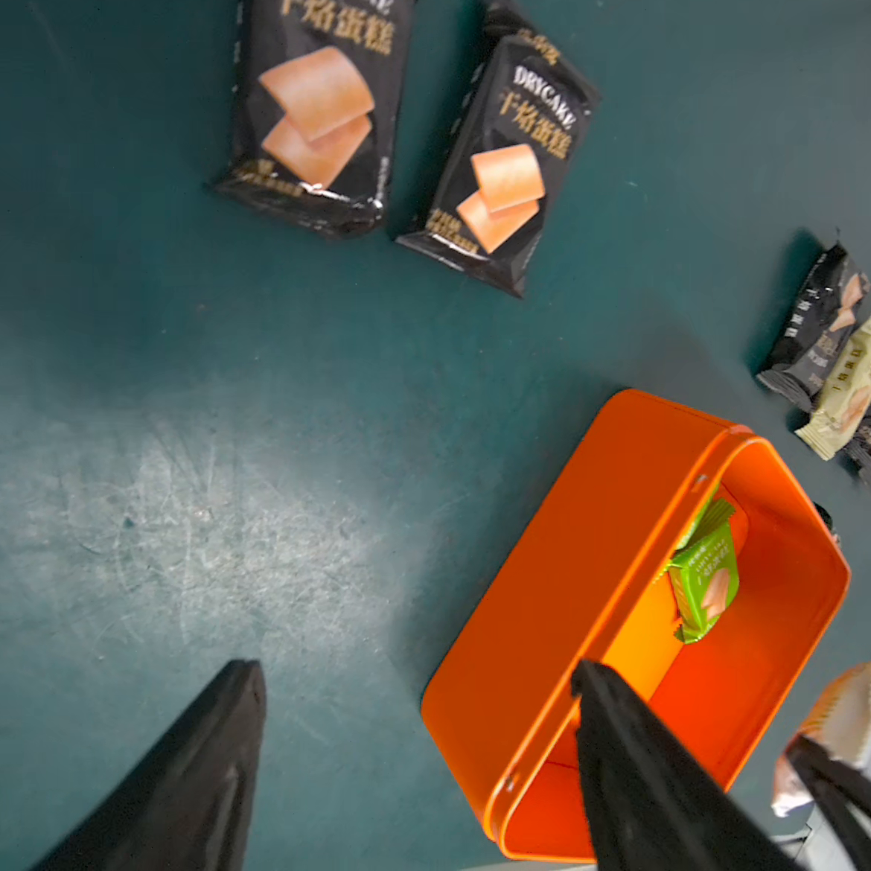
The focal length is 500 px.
[request] left or right: the orange storage box at pixel (x=578, y=599) position relative to gripper in the image?
[reply] Right
[request] Are my jaws positioned on the right of the green cookie packet at pixel (x=703, y=568)? Yes or no?
[reply] No
